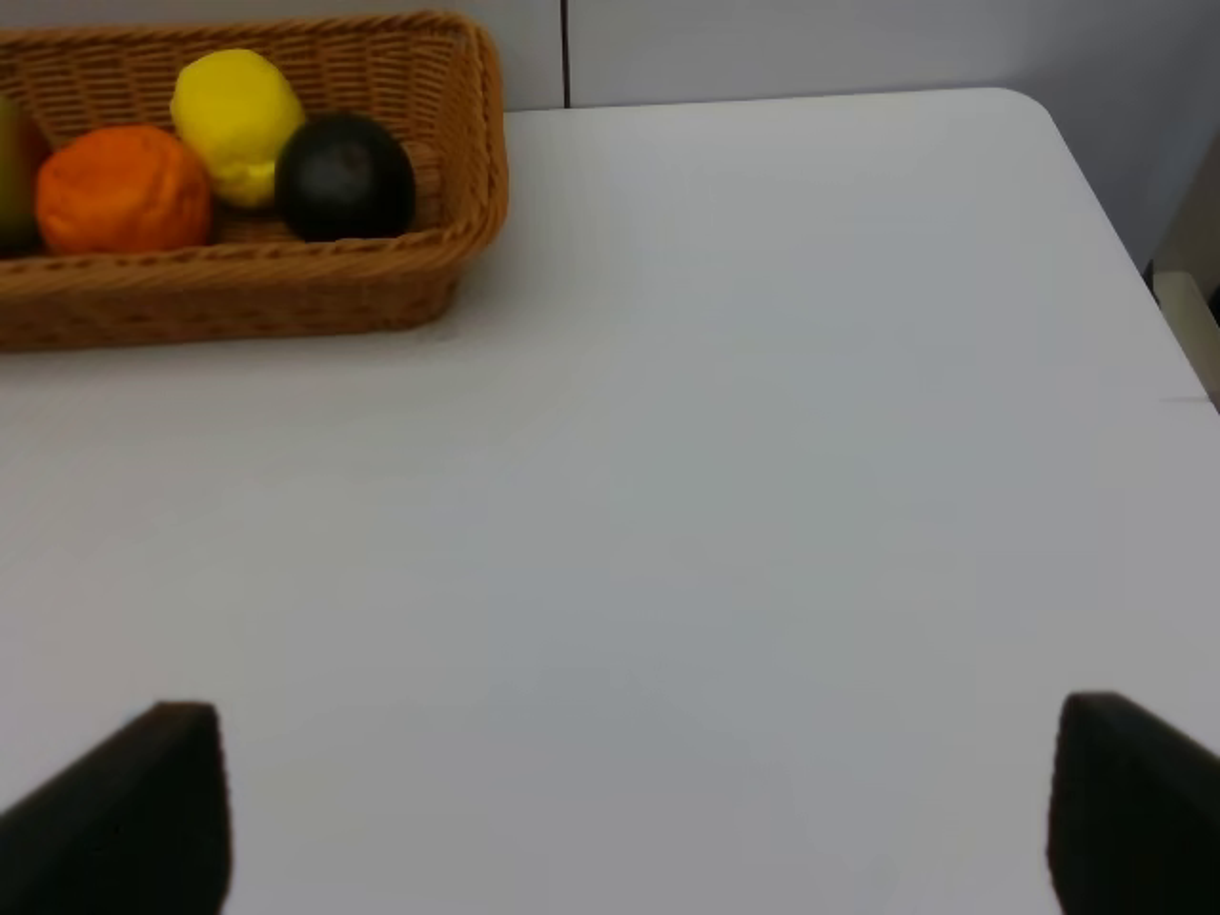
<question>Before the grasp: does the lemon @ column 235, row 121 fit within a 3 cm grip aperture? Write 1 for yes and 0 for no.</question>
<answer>0</answer>
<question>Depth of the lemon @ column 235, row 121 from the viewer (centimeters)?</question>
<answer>Somewhere near 52.9 cm.</answer>
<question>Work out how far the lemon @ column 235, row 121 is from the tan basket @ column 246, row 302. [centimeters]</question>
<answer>Around 9.4 cm.</answer>
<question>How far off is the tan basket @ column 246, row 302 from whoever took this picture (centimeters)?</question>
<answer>It's roughly 49.7 cm from the lens.</answer>
